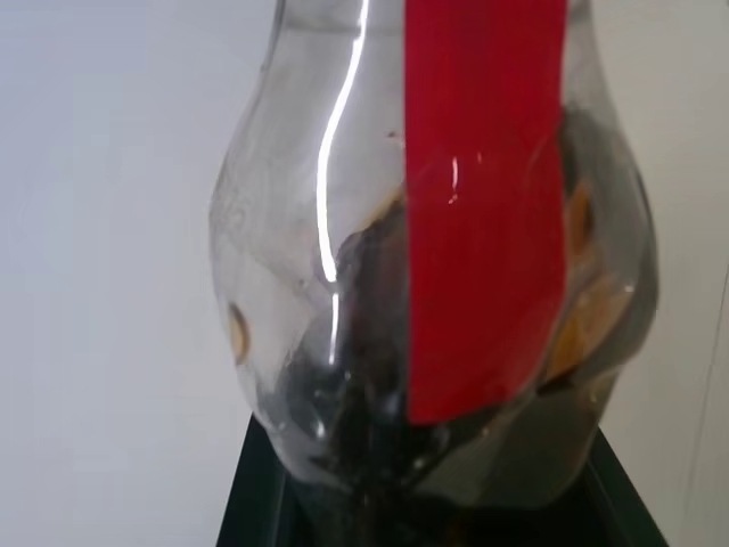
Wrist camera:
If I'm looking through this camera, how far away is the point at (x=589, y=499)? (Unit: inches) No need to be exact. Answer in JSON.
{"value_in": 3}
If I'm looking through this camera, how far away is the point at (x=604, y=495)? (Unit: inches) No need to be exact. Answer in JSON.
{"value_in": 3}
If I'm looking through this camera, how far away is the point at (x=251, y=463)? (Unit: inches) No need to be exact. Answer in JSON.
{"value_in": 3}
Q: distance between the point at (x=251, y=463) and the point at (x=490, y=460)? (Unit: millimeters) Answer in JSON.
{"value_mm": 35}
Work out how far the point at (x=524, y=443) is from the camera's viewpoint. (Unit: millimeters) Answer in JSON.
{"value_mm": 65}
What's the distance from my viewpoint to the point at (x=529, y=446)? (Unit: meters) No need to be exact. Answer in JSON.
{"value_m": 0.06}
